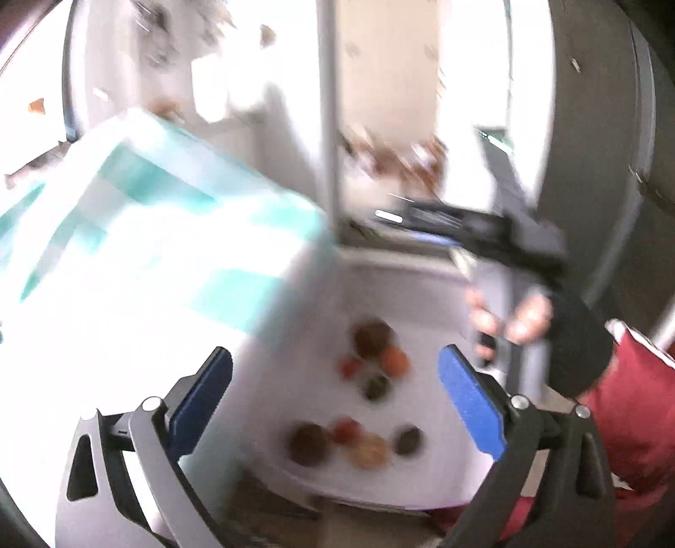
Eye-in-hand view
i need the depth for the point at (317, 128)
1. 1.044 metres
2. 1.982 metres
1
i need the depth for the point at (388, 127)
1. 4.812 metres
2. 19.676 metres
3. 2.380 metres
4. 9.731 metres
3
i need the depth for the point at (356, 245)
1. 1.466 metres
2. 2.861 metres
1
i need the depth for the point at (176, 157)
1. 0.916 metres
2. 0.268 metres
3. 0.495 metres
2
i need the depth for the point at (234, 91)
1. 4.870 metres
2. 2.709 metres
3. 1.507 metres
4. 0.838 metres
4
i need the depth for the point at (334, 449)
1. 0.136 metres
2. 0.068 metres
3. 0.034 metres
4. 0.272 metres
4
